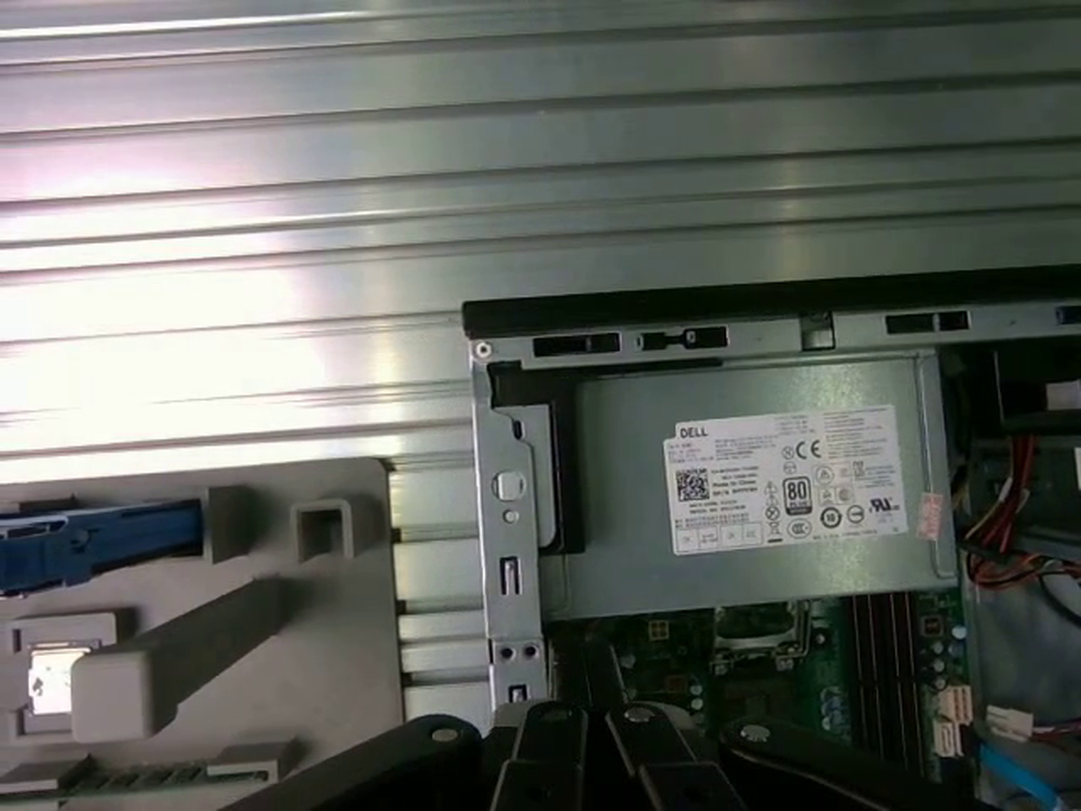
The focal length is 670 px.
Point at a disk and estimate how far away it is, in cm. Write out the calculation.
Position in the image: (78, 551)
Opposite edges: (98, 508), (103, 572)
Size in the image = √((103 − 98)² + (572 − 508)²) = 64 px
True size ≈ 2.5 cm
Distance from the camera = focal length × true size ÷ size in the image = 670 × 2.5 ÷ 64 = 26.2 cm
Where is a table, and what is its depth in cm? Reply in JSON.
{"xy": [507, 134], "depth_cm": 38.1}
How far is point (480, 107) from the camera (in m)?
0.38
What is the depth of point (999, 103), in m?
0.39
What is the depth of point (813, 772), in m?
0.10
